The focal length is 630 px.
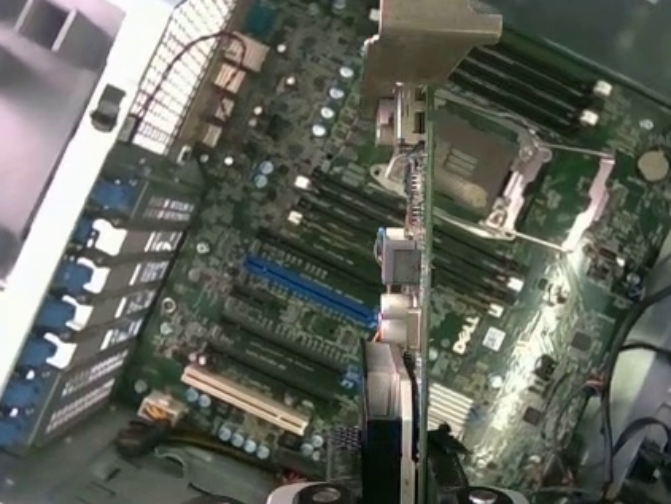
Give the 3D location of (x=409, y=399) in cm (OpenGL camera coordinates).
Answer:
(1.6, -3.2, -13.5)

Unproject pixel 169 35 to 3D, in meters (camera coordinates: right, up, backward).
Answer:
(-0.077, 0.101, -0.295)

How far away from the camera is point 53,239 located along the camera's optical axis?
0.263 metres

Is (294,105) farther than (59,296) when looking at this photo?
Yes

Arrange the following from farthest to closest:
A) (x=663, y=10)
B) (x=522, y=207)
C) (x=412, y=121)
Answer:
(x=522, y=207)
(x=663, y=10)
(x=412, y=121)

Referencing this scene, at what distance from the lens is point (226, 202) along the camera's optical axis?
0.412 m

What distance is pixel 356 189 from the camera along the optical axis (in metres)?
0.404

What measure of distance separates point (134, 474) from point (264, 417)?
87mm

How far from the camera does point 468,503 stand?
4.01 inches

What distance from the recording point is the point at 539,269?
40.1 centimetres

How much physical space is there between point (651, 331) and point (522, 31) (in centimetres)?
21.6

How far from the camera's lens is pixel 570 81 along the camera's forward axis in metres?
0.394

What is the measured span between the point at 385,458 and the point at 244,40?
306 mm

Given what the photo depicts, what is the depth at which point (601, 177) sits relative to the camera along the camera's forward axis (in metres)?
0.344

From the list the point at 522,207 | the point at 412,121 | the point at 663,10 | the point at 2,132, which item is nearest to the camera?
the point at 412,121

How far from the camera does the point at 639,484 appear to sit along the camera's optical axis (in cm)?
34.8

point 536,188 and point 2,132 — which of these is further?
point 2,132

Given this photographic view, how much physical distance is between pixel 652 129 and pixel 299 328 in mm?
263

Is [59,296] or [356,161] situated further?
[356,161]

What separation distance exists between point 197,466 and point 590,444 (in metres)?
0.255

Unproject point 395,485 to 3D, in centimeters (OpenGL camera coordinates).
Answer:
(1.2, -4.9, -12.9)

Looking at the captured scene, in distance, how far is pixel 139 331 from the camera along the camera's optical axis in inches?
16.18

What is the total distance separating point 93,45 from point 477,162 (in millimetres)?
265
